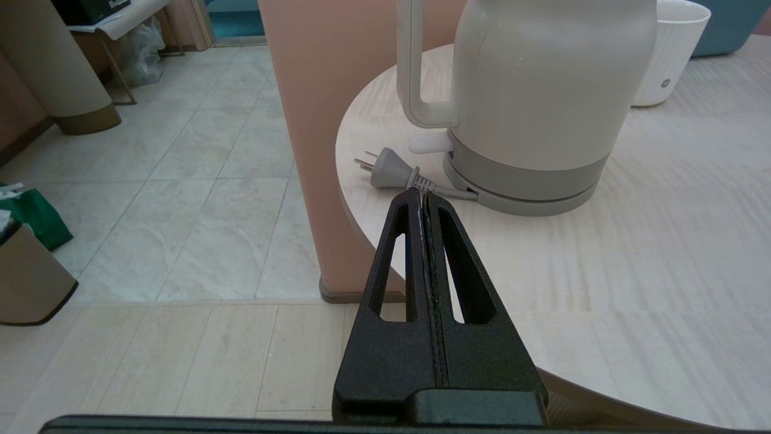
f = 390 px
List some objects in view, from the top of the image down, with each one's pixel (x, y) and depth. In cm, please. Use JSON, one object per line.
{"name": "blue container", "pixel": [732, 23], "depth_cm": 52.2}
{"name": "white cup", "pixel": [681, 25], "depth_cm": 40.1}
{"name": "beige column", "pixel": [35, 40], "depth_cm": 152.3}
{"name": "beige column", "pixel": [323, 53], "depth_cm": 67.4}
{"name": "clear plastic bag", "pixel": [139, 61], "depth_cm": 209.9}
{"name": "white electric kettle", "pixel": [543, 91], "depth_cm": 26.4}
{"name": "gray power plug", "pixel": [389, 170], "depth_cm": 33.9}
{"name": "gray kettle base", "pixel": [488, 199], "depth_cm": 33.4}
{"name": "green bag", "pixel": [30, 208], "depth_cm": 126.4}
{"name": "beige trash can", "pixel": [34, 286], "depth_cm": 112.7}

